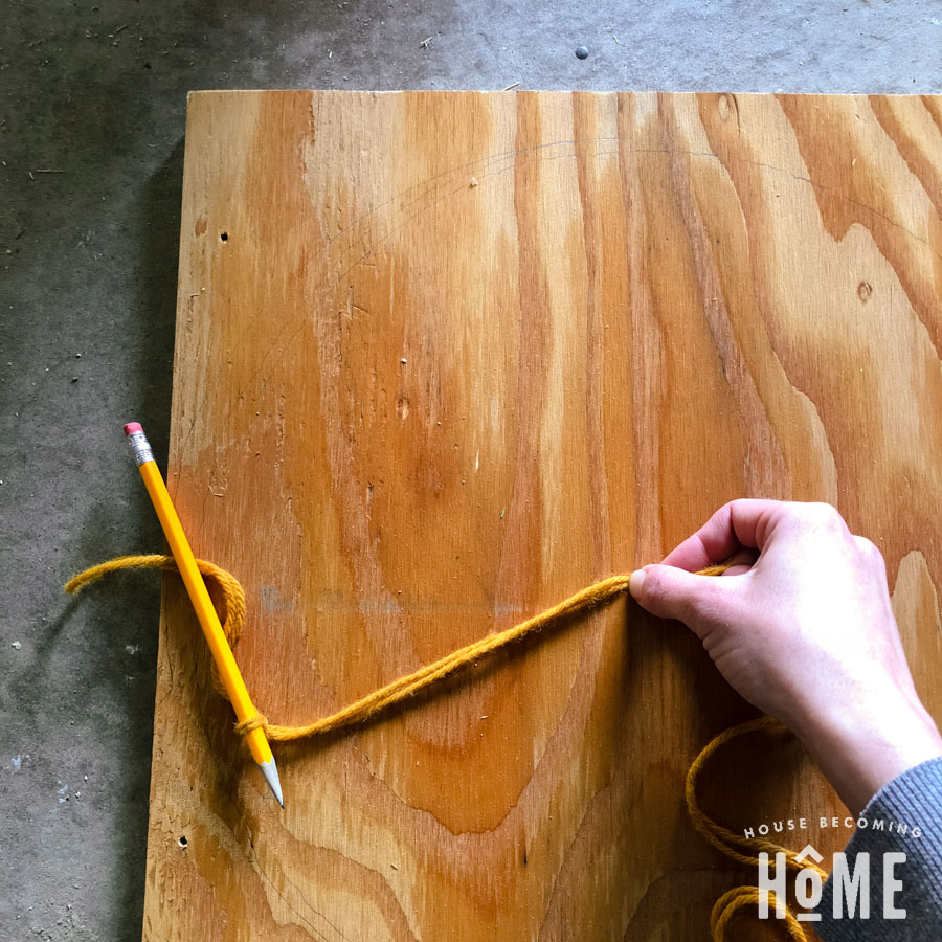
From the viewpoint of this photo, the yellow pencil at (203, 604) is forty-two centimetres away.
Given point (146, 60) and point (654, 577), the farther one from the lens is point (146, 60).
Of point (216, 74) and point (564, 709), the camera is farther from point (216, 74).
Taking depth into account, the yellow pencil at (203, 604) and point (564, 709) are seventeen centimetres apart.
